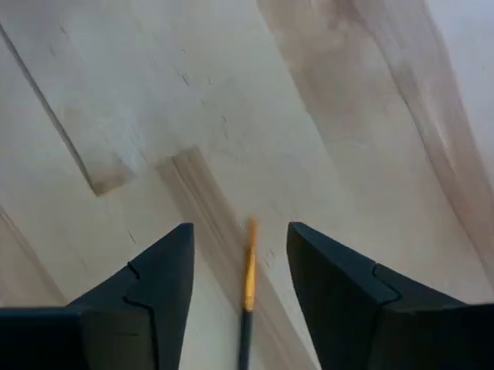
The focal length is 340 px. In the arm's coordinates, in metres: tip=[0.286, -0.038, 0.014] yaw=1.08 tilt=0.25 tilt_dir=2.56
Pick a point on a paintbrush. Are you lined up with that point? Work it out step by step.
Paintbrush: at (248, 280)
Going straight down, the gripper lands at: (242, 221)
Error right in the image ≈ 0.003 m
Error up in the image ≈ -0.025 m
Image right, in the arm's axes = (cos(yaw), sin(yaw)) = (cos(1.08), sin(1.08)) = (0.471, 0.882)
Image up, in the arm's axes = (-sin(yaw), cos(yaw)) = (-0.882, 0.471)
Move = error right × image right + error up × image up = 0.003 × (0.471, 0.882) + (-0.025) × (-0.882, 0.471) = (0.023, -0.009) m
New position = tip + move = (0.286, -0.038) + (0.023, -0.009) = (0.309, -0.047) m
Length of the move = √(0.023² + (-0.009)²) = 0.025 m
Lined up (within 0.02 m)? 0.025 ≥ 0.02, so no
